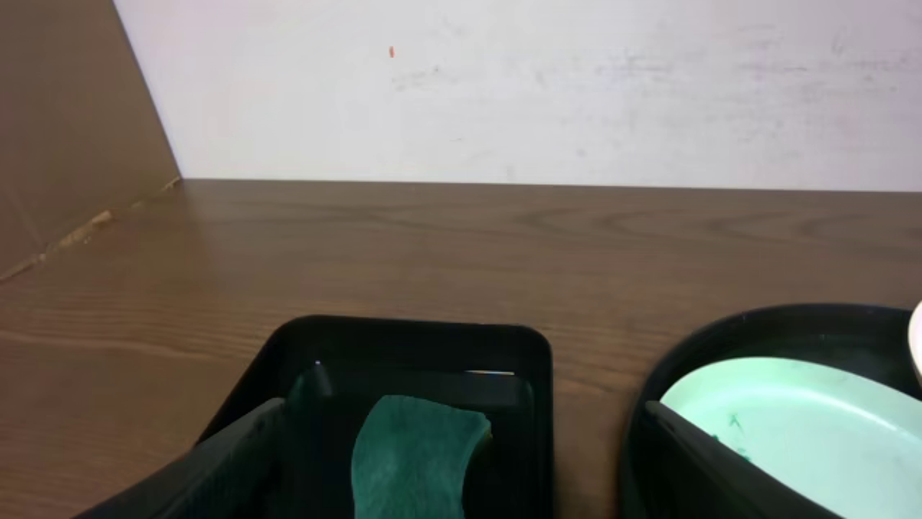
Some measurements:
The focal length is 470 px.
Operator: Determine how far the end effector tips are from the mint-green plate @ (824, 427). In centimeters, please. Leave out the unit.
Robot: 28.4
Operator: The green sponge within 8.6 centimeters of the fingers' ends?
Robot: no
